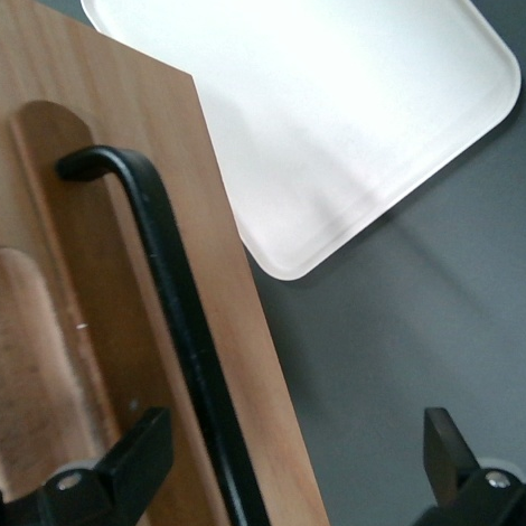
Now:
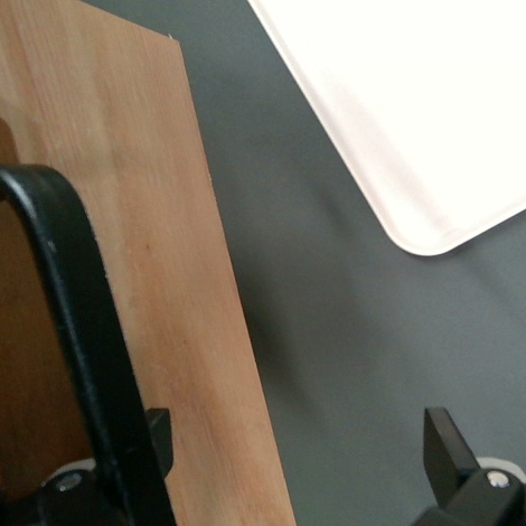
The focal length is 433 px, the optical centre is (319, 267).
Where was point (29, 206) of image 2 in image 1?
moved
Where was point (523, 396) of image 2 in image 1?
[381, 389]
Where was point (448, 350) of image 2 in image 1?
[320, 357]
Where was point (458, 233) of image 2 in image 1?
[313, 260]
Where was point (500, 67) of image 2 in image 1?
[325, 131]
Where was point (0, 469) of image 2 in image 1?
moved
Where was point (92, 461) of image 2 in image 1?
on the gripper
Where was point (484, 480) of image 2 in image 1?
on the gripper
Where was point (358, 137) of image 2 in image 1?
[231, 190]
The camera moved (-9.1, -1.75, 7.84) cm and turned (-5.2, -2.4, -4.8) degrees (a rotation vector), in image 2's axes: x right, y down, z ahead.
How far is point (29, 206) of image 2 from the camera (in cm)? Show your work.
Match in image 1: it moved, so can't triangulate
Estimated depth ~ 9.3 cm
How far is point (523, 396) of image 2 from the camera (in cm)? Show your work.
Match in image 1: (381, 389)
Lens distortion: small
Corrected for the turn = (381, 389) rotated by (5.2, 2.4, 4.8) degrees = (389, 354)
Parallax in x = 389 - 523 = -134 px
Pixels from centre = 389 - 319 = 70 px
Depth = (focal length * move right - pixels from centre * move ahead) / parallax = (433 * (-9.1) - 70 * 7.84) / (-134) = (-3940.3 - 548.8) / (-134) = -4489.1 / (-134) = 33.5 cm
